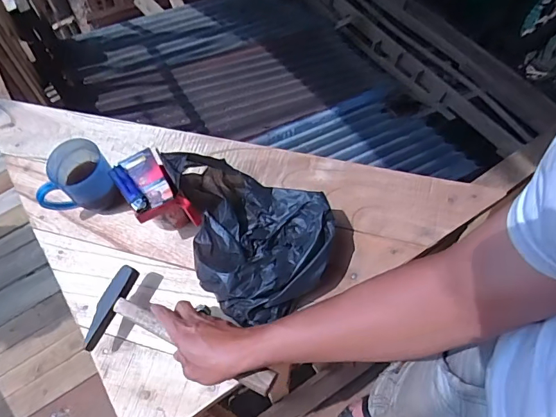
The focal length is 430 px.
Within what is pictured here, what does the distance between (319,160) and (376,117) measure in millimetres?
1849

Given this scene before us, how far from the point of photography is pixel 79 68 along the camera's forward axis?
2.457m

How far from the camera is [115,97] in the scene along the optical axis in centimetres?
239.9

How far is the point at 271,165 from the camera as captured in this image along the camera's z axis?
2.277 feet

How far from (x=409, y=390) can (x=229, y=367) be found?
0.306 meters

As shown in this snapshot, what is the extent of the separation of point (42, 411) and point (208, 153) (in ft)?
3.479

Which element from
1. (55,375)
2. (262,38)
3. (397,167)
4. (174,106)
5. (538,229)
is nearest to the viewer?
(538,229)

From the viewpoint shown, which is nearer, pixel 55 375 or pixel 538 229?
pixel 538 229

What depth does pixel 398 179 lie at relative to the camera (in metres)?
0.672

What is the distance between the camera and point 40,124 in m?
0.761

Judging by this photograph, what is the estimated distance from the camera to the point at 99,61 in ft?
8.343

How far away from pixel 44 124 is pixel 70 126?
5.4cm

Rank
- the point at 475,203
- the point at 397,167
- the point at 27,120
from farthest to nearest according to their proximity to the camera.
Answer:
1. the point at 397,167
2. the point at 27,120
3. the point at 475,203

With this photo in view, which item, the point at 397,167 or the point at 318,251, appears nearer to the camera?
the point at 318,251

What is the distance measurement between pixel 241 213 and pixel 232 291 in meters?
0.145

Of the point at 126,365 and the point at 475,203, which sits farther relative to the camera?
the point at 475,203

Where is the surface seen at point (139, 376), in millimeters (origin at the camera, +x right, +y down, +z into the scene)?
(-186, 225, 555)

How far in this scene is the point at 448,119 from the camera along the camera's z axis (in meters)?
2.600

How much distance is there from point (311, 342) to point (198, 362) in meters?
0.128

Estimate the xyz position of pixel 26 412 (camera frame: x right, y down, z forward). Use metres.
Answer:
(-0.767, 0.620, 1.226)

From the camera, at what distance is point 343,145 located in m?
2.319

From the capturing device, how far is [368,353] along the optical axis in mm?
415

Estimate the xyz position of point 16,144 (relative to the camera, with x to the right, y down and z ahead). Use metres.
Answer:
(-0.468, -0.116, 0.742)
